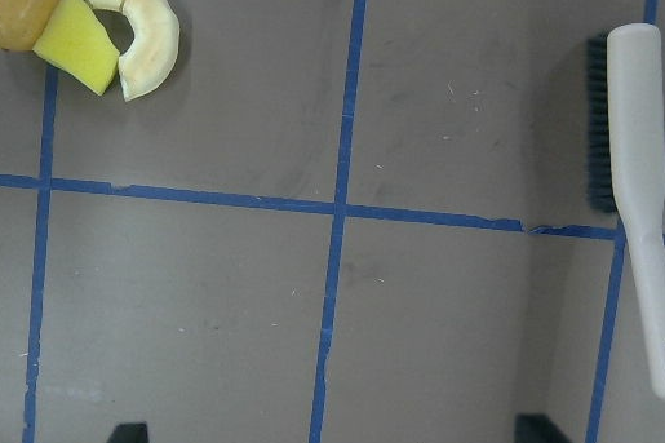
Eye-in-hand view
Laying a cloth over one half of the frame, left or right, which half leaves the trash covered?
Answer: Left
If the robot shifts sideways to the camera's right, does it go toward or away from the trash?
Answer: Away from
